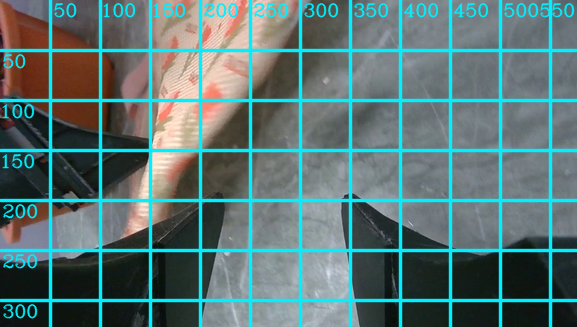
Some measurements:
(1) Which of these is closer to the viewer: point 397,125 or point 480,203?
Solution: Point 480,203
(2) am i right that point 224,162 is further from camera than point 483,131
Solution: Yes
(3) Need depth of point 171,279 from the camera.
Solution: Approximately 8.5 cm
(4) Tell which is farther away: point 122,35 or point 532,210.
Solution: Point 122,35
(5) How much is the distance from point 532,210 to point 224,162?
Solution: Approximately 21.0 cm
